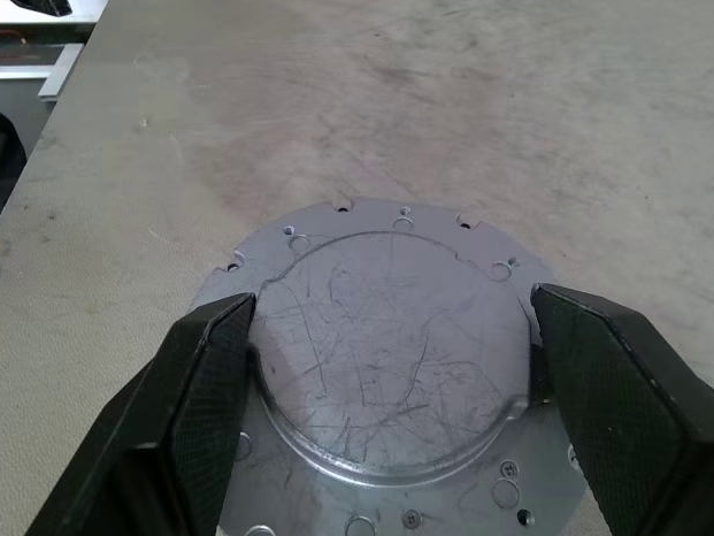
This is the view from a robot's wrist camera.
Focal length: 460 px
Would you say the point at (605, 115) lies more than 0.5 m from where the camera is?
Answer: No
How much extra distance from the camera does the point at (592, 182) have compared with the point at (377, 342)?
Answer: 0.077 m
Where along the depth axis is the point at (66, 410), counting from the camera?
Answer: 0.121 m
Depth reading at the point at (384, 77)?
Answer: 0.212 m
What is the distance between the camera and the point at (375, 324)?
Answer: 0.097 m
